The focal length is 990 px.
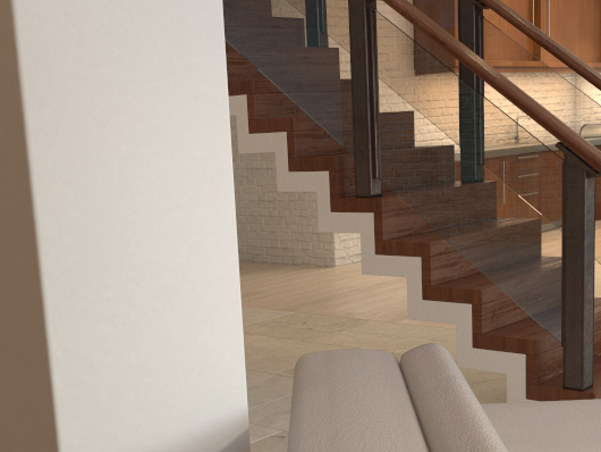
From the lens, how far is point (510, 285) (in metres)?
4.15

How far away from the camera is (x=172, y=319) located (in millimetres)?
1751

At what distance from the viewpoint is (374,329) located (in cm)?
612

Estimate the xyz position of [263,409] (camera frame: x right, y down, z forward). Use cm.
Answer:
(-17, 84, 446)

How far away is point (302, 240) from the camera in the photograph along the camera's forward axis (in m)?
9.16

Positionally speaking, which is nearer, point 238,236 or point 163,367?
point 163,367

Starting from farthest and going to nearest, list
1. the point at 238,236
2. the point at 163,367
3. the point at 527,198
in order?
the point at 238,236 → the point at 527,198 → the point at 163,367

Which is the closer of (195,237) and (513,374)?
(195,237)

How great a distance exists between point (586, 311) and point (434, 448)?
2.50 m

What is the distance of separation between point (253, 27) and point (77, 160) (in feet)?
11.4

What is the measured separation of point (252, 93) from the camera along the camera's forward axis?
4.93 metres

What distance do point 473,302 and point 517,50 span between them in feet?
4.79

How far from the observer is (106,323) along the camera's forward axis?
1.64 m

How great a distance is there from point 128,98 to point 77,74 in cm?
11

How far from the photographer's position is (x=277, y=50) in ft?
15.9

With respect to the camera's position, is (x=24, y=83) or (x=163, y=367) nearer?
(x=24, y=83)

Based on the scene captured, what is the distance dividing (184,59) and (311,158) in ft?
9.76

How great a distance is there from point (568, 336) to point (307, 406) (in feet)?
7.75

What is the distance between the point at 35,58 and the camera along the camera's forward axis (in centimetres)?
153

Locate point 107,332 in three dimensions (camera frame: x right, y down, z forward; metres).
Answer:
(-0.33, 0.18, 1.64)

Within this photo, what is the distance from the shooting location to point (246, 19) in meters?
4.97

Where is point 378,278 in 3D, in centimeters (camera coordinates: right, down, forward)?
(63, 44, 816)

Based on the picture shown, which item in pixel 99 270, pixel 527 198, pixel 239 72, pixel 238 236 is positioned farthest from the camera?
pixel 238 236
